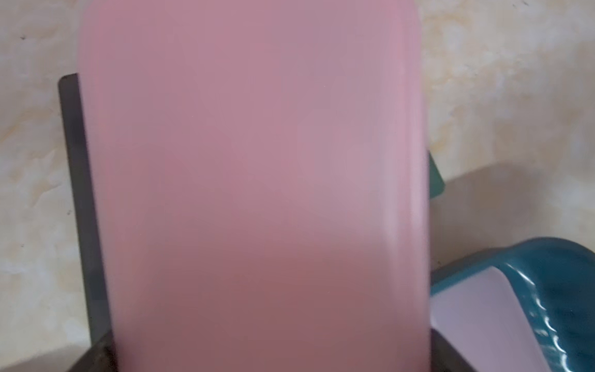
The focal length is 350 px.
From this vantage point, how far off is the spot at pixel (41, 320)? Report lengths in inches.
Around 10.3 in.
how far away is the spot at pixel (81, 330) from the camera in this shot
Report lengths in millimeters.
Maybe 264 mm.
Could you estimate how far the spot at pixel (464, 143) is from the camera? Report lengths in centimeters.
Estimated at 31.4 cm.
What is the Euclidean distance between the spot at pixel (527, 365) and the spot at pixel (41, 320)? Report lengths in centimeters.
Approximately 36.2 cm.
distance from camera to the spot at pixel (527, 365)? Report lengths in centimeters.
Around 28.0 cm.
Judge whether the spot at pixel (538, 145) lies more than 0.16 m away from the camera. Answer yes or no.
Yes.
